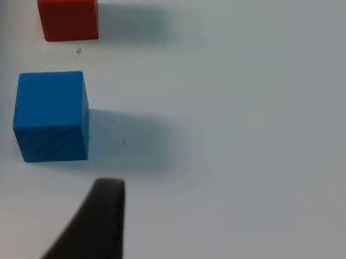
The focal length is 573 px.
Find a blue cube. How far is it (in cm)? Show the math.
Location: (52, 115)
Opposite edges: (51, 72), (51, 161)
Span in the image = 161 - 72 = 89 px
Actual span: about 6.9 cm
Distance from the camera = focal length * actual span / span in the image = 573 * 6.9 / 89 = 44.4 cm
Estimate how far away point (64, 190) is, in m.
0.434
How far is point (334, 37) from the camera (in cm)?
53.6
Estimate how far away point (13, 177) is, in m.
0.443
